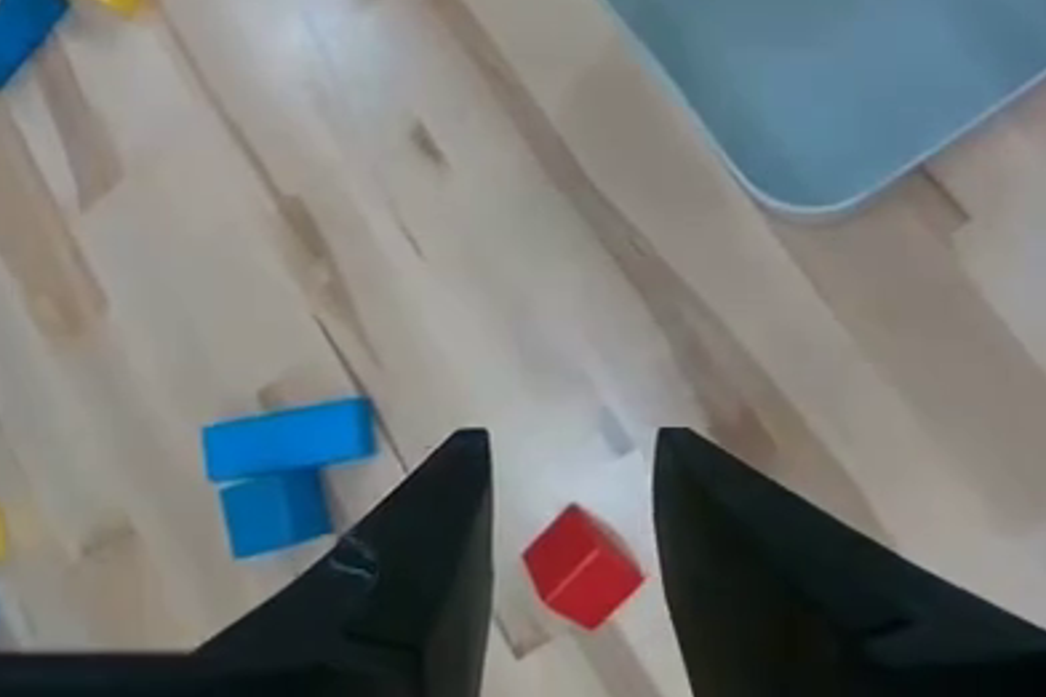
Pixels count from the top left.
| the red cube at (583, 567) - width | 40 millimetres |
| the red cube at (583, 567) depth from viewpoint | 320 millimetres |
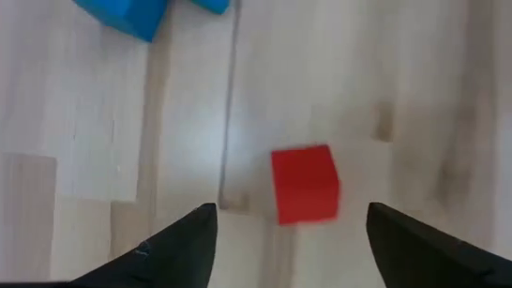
| the small red cube at (304, 184) - width | 33 millimetres |
| the small red cube at (304, 184) depth from viewpoint | 149 millimetres |
